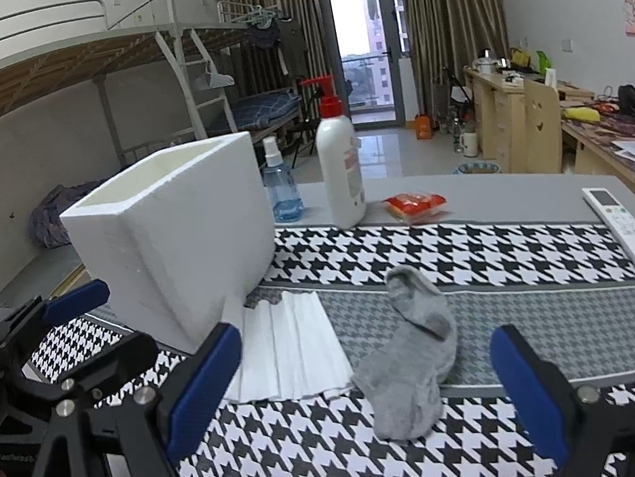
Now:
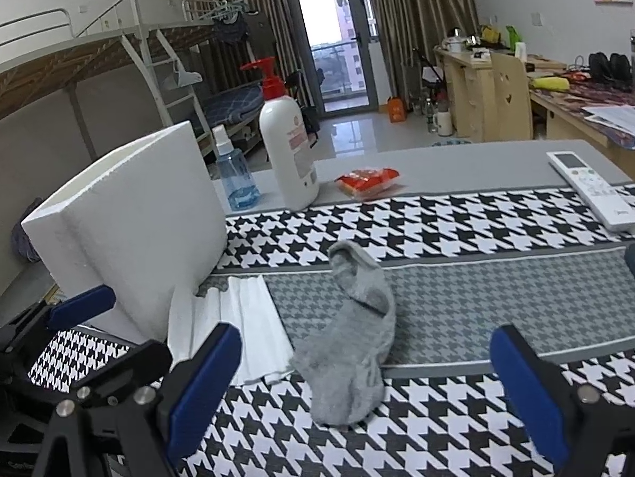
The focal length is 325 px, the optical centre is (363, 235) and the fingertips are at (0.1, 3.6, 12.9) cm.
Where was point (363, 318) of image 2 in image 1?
[420, 340]
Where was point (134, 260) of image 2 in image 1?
[189, 269]
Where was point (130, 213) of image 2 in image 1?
[188, 222]
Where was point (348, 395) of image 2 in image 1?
[411, 412]
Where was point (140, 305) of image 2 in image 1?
[190, 313]
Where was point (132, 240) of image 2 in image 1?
[189, 248]
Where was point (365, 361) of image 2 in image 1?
[426, 381]
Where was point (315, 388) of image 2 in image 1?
[376, 405]
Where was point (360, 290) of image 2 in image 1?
[419, 314]
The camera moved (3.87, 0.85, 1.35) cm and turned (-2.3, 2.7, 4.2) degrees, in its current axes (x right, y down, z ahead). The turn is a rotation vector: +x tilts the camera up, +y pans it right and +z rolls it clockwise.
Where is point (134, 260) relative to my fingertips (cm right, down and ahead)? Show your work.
Same point in image 1: (189, 269)
Lens distortion: too large to triangulate
Depth by eye ≈ 22.6 cm
Right of the camera ≈ -19.5 cm
Down from the camera ≈ 2.1 cm
From the fingertips = (right, down, depth) - fingertips = (-19.5, 2.1, 22.6) - (0.1, 3.6, 12.9) = (-19.6, -1.5, 9.7) cm
Between the fingers? no
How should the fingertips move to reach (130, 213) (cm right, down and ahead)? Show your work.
Same point in image 1: (188, 222)
Lens distortion: too large to triangulate
Depth by eye ≈ 22.1 cm
Right of the camera ≈ -19.7 cm
Down from the camera ≈ -1.9 cm
From the fingertips = (right, down, depth) - fingertips = (-19.7, -1.9, 22.1) - (0.1, 3.6, 12.9) = (-19.8, -5.5, 9.2) cm
Between the fingers? no
